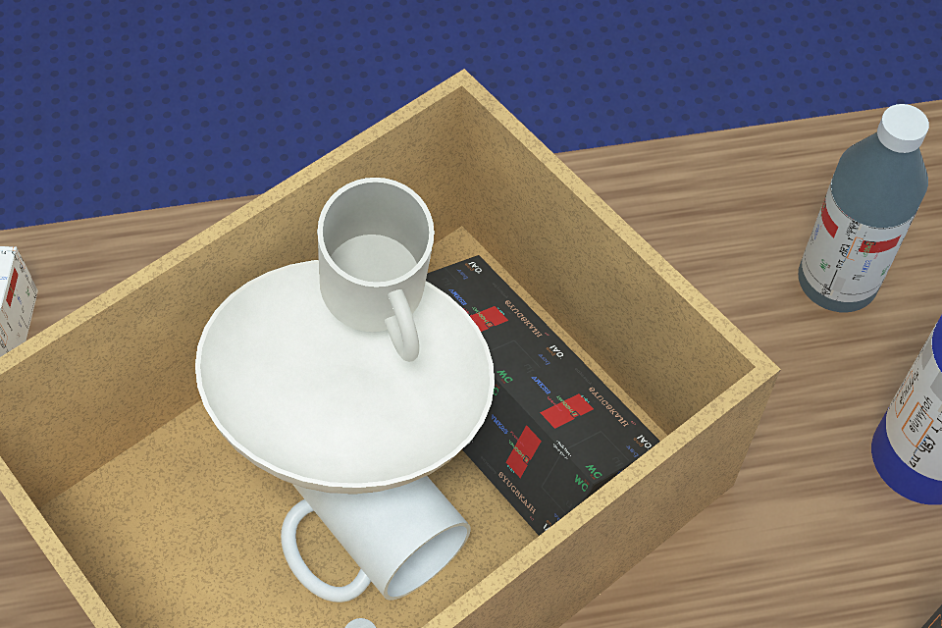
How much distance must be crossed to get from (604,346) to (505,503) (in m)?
0.133

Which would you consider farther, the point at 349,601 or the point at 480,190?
the point at 480,190

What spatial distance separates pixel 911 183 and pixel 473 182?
305mm

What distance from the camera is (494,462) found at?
0.937 metres

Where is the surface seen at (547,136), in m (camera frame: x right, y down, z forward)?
(0.109, -0.253, 1.996)

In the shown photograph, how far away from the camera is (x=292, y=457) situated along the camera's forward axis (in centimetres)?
87.6

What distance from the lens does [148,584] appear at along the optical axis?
938mm

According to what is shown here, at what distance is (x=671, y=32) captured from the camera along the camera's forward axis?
2.098 metres

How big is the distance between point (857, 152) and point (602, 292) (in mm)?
195

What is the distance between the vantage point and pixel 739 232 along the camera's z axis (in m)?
1.091

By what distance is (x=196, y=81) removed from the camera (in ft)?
6.709

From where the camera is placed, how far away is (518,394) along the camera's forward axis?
35.78 inches

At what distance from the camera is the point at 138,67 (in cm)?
205.9

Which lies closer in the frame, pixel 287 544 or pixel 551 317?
pixel 287 544

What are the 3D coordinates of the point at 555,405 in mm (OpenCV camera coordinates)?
(55, 60, 913)

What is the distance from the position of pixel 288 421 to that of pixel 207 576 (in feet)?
0.432
